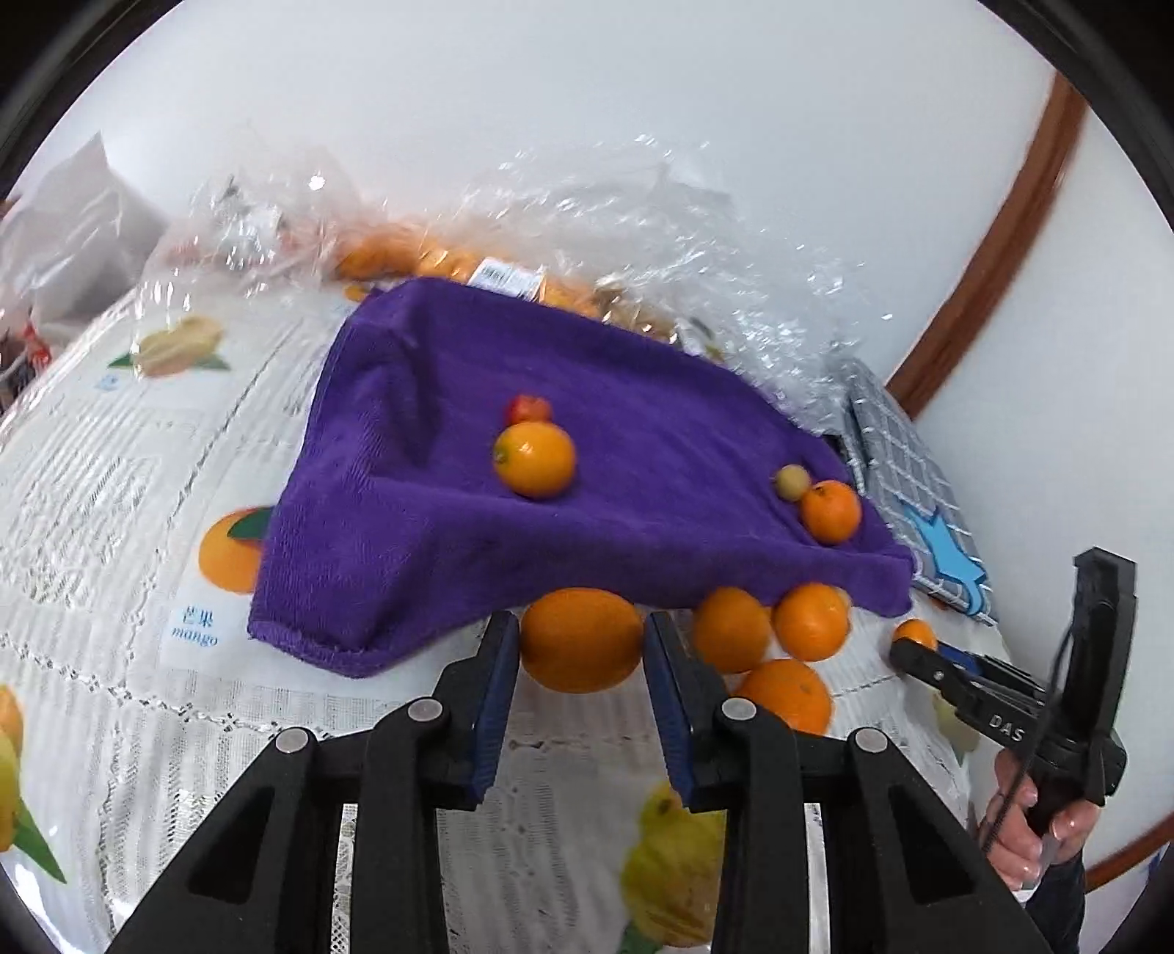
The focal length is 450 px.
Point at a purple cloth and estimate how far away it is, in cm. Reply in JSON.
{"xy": [397, 538], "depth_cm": 12.0}
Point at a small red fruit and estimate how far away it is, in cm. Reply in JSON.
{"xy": [523, 409], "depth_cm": 21.3}
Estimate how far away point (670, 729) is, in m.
0.081
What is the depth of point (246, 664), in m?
0.099
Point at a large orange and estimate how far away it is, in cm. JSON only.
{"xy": [813, 624], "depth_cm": 18.4}
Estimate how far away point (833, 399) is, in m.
0.368
